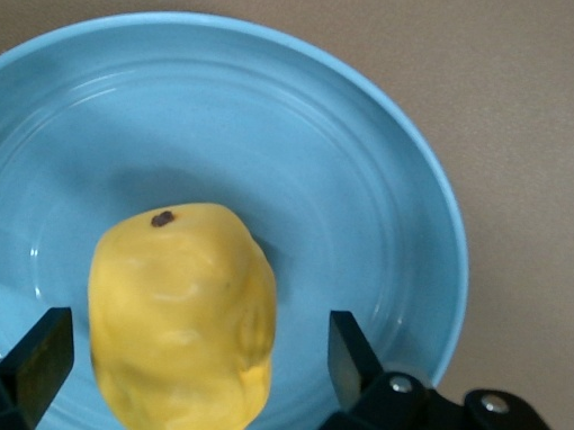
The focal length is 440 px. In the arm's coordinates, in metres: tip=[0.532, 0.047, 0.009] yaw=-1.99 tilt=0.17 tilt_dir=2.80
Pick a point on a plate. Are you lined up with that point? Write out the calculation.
Plate: pixel (114, 117)
Going straight down, the gripper lands at: (204, 320)
Error right in the image ≈ -0.029 m
Error up in the image ≈ 0.077 m
Image right, in the arm's axes = (cos(yaw), sin(yaw)) = (cos(-1.99), sin(-1.99)) = (-0.407, -0.913)
Image up, in the arm's axes = (-sin(yaw), cos(yaw)) = (0.913, -0.407)
Move = error right * image right + error up * image up = -0.029 * (-0.407, -0.913) + 0.077 * (0.913, -0.407) = (0.082, -0.005) m
Target = tip + move = (0.532, 0.047) + (0.082, -0.005) = (0.614, 0.042) m
Length of the move = sqrt(0.082^2 + (-0.005)^2) = 0.082 m
Lined up (within 0.02 m)? 0.082 >= 0.02, so no
